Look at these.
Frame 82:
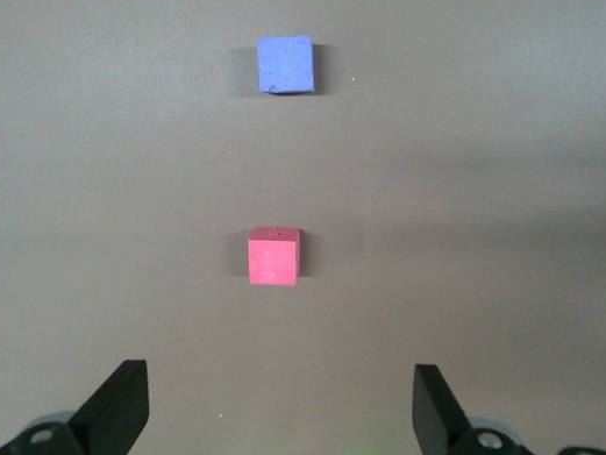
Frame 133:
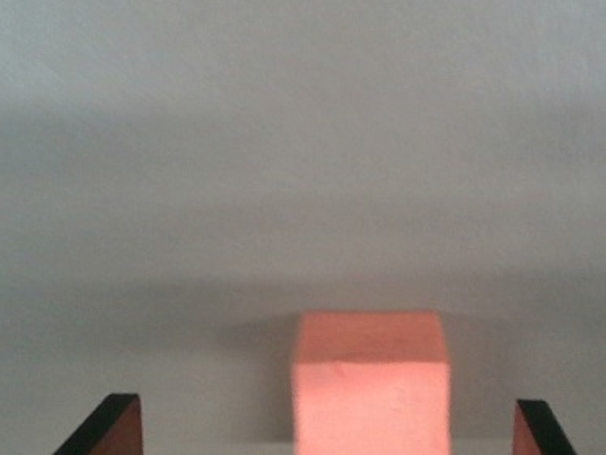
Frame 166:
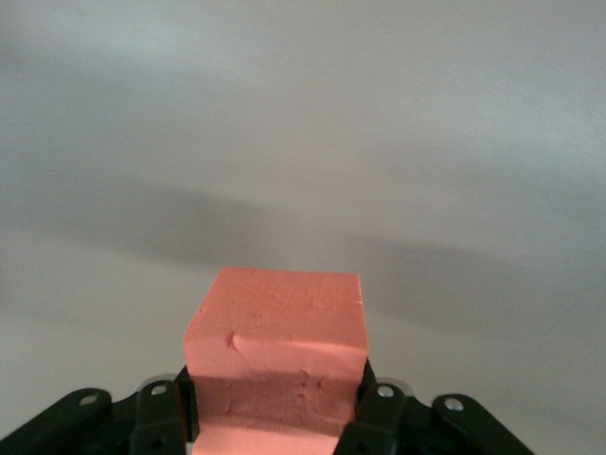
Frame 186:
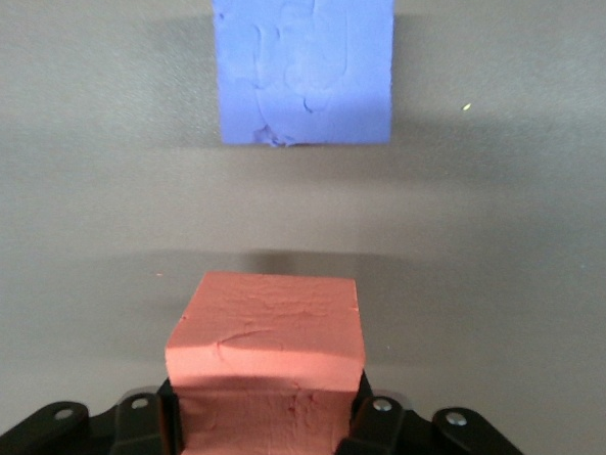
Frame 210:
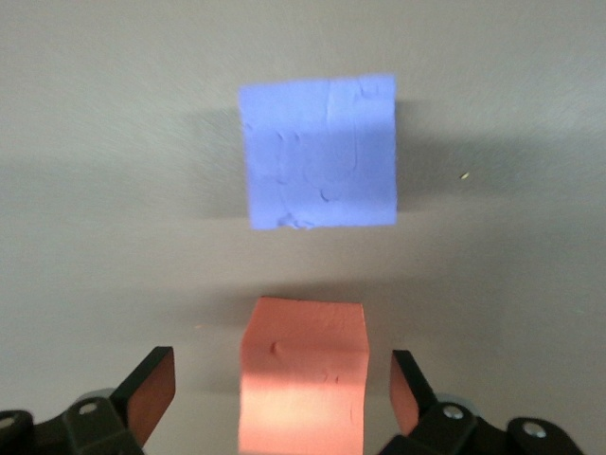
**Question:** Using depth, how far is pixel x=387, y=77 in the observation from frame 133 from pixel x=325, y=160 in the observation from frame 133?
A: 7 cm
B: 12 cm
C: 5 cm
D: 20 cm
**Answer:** C

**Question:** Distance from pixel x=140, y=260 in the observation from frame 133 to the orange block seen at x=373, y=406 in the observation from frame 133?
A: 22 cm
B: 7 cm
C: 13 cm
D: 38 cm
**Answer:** C

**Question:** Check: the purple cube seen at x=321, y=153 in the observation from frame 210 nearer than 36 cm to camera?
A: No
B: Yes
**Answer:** B

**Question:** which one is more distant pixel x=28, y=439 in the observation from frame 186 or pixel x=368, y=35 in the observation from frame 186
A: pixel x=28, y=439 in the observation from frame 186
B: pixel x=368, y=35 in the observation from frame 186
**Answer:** B

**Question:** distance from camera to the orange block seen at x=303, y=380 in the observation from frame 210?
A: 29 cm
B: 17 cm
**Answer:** B

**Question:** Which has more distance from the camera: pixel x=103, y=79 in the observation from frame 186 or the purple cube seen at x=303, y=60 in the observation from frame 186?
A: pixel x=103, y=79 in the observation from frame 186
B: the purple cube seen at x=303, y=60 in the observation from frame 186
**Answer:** A

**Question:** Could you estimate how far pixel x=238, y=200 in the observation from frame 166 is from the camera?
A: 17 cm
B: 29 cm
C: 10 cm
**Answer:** B

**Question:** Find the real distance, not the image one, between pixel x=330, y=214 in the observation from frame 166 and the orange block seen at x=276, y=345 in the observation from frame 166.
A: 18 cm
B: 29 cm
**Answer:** A

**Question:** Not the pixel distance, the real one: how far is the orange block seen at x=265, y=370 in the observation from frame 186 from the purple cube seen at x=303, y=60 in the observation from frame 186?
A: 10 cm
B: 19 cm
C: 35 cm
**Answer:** A

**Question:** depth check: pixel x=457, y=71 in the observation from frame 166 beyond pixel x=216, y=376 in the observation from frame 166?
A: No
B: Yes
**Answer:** B

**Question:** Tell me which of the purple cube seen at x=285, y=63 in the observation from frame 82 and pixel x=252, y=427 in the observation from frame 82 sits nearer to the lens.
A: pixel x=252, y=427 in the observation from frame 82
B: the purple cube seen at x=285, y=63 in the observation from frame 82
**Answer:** B

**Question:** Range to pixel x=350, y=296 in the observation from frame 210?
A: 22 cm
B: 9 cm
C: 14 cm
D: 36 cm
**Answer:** A

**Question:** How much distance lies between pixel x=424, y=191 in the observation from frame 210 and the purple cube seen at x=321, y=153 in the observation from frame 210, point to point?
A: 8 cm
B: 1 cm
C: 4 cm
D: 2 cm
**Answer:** A

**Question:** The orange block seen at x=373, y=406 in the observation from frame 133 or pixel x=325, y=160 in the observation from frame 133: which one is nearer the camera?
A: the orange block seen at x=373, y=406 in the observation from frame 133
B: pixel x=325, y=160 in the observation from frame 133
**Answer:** A

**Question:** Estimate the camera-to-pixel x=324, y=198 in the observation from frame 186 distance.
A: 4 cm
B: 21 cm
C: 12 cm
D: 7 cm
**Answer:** B

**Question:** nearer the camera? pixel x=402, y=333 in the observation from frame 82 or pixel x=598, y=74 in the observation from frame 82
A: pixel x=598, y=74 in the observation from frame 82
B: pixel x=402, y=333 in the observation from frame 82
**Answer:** A

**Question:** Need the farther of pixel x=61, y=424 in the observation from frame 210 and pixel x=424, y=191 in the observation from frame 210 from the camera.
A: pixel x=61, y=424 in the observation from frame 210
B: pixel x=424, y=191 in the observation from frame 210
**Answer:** B

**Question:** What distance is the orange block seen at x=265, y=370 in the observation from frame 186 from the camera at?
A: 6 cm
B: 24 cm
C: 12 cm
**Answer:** C

